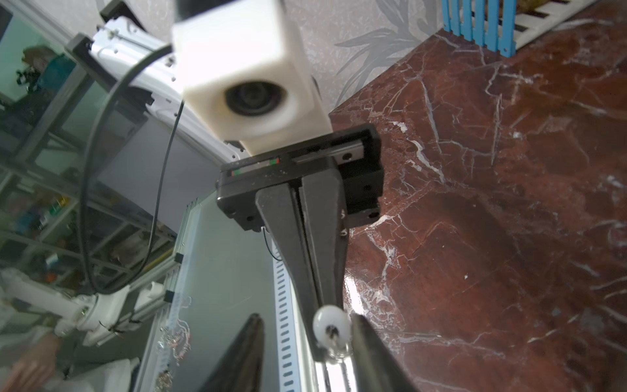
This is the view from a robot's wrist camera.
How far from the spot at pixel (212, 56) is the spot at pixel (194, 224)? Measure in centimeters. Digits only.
87.7
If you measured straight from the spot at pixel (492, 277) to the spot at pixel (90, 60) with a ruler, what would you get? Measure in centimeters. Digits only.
59.2
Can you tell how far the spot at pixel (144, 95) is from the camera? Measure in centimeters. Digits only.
35.8
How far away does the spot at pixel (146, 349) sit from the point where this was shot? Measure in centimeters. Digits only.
61.8
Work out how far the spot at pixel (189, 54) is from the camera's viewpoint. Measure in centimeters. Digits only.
6.2
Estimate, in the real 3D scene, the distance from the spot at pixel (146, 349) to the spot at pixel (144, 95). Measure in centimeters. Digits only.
63.8
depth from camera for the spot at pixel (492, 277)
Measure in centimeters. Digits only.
26.7
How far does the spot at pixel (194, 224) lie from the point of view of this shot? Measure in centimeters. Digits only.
83.3
